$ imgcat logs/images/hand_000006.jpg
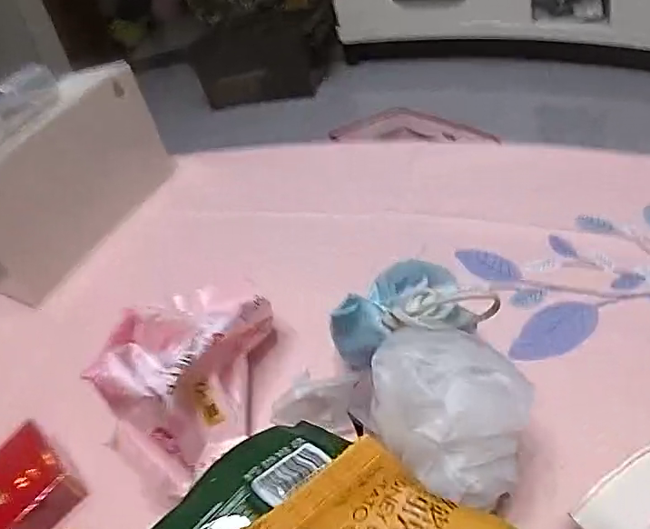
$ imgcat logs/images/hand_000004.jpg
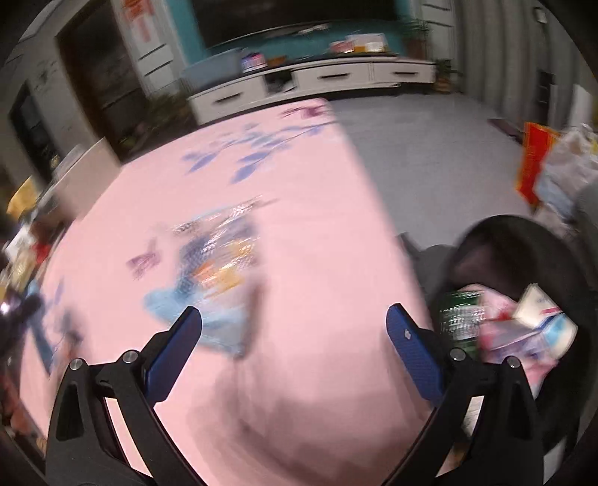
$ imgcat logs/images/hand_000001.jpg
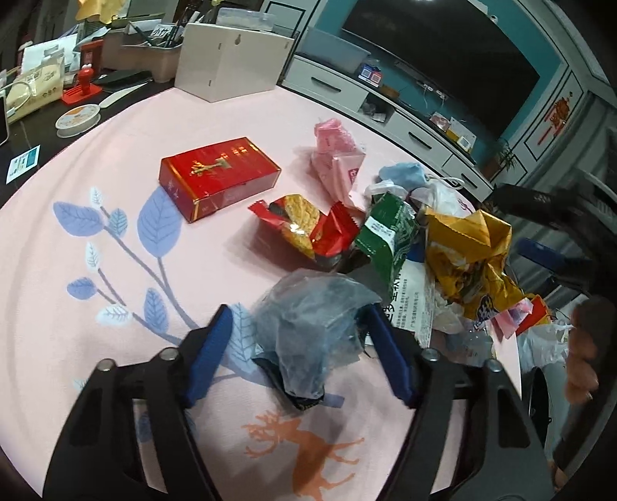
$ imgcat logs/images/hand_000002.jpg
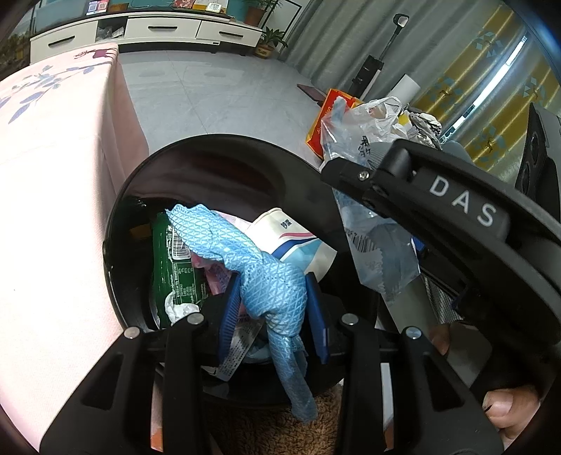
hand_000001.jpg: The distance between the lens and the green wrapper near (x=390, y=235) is 15.7 centimetres.
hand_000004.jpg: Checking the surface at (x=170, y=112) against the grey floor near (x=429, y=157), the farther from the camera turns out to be the surface at (x=170, y=112).
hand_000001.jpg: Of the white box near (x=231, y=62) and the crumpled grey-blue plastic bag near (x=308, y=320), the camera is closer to the crumpled grey-blue plastic bag.
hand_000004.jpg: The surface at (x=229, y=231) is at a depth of 21.5 centimetres.
